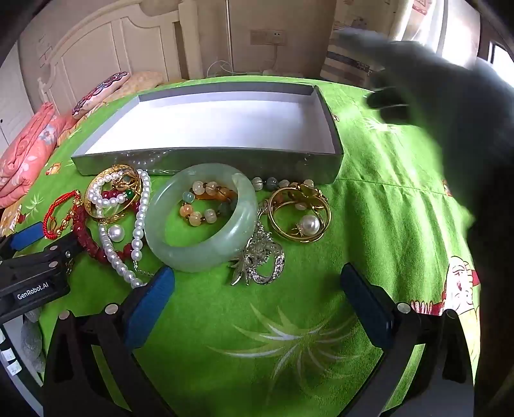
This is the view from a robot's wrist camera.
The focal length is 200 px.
**I need the 3D location of the pearl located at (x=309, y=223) in the camera's coordinate frame (x forward, y right, z down). What is it in m?**
(0.126, 0.033, 0.007)

**With axes x forward, y right, z down, give the vector in m that goes from the camera to the silver brooch.**
(0.117, 0.002, 0.021)

